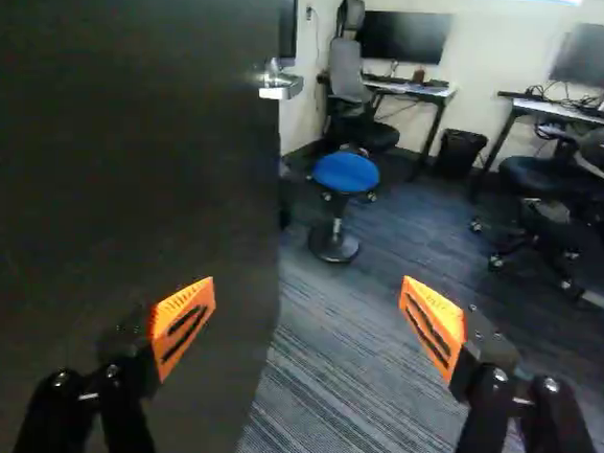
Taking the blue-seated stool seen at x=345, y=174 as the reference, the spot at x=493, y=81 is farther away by 0.93 meters.
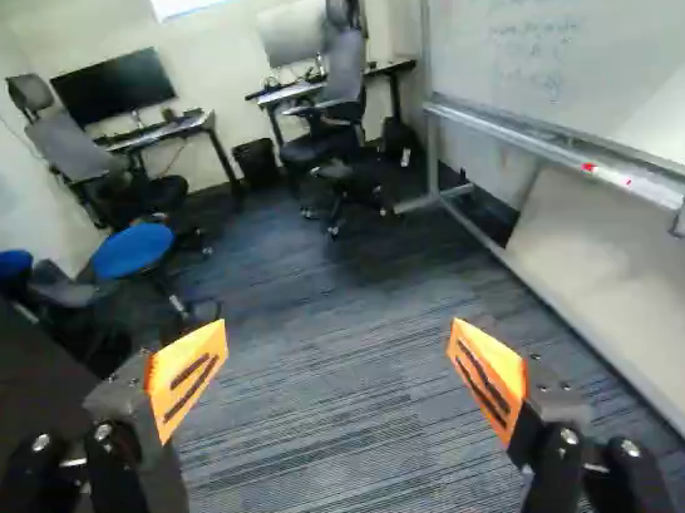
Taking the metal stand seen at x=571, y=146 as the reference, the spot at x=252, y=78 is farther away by 1.71 meters.
